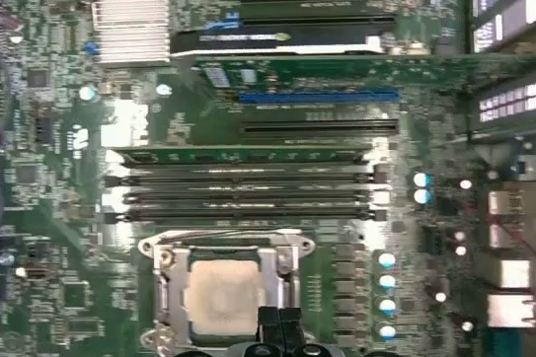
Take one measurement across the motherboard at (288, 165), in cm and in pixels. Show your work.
Actual size ~ 28.9 cm
Opposite edges: (0, 165), (485, 165)
Size in the image = 485 - 0 = 485 px
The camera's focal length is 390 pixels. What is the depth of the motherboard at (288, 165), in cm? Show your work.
Distance = focal length * actual size / size in the image = 390 * 28.9 / 485 = 23.2 cm
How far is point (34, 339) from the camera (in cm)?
23.6
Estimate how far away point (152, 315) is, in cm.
23.2
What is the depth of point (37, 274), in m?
0.22
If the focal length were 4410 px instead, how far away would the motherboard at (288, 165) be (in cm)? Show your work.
Distance = focal length * actual size / size in the image = 4410 * 28.9 / 485 = 262.8 cm
